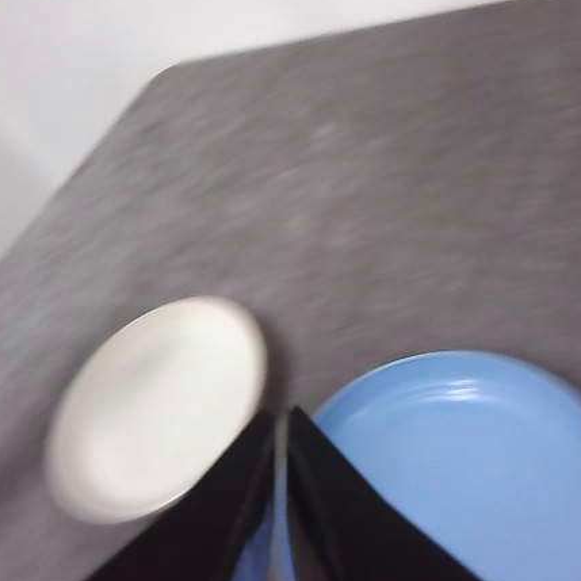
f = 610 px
I need to move sideways to line up with the blue plate at (484, 474), and the move is 120 mm to the right.
Relative to the jaws, the side-to-side position of the white plate at (159, 406) is 99 mm to the left.
The along-axis distance from the fingertips to the blue plate at (484, 474) works out to 188 mm.
Looking down the gripper's axis, the fingertips are behind the white plate at (159, 406) by 334 mm.
